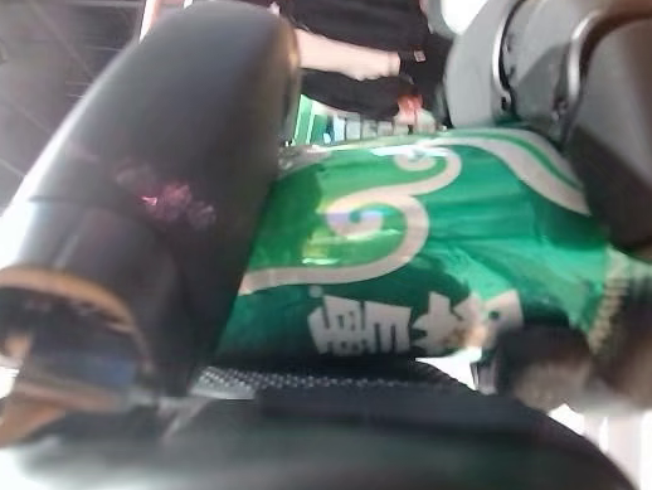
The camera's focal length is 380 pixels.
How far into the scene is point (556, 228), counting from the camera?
3.1 inches
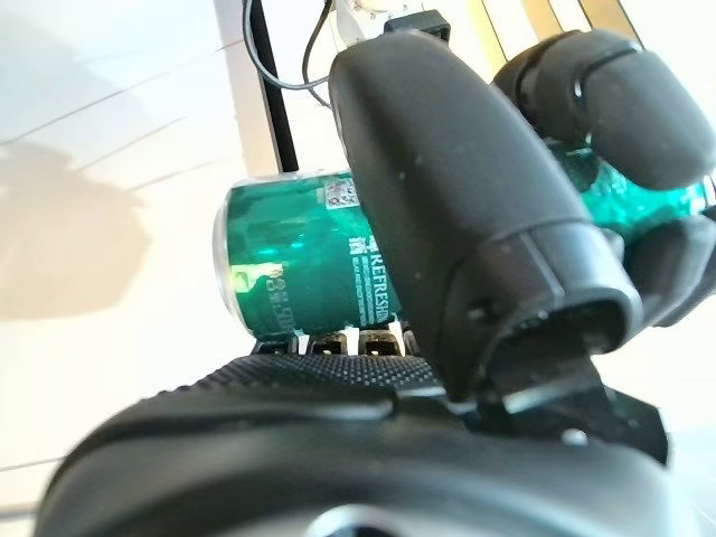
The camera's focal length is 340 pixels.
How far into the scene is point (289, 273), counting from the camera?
4.1 inches
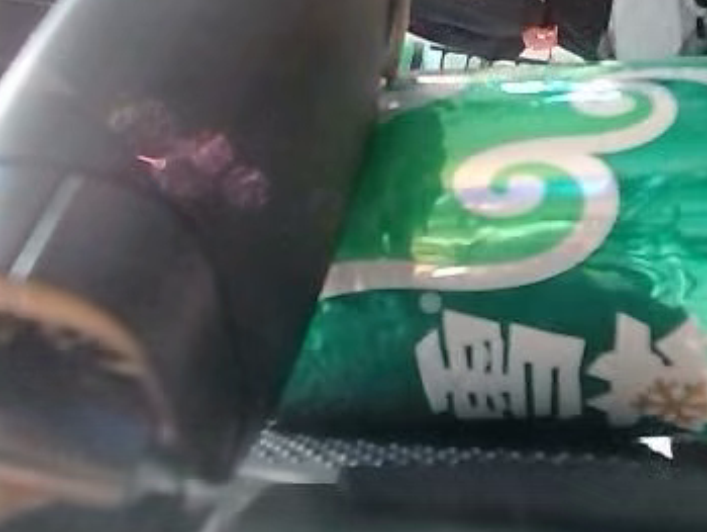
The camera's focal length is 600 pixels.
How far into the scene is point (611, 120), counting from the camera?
2.6 inches
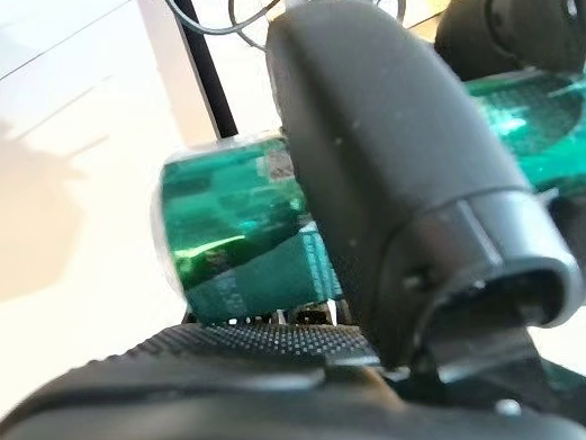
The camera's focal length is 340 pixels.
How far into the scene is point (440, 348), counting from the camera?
2.2 inches
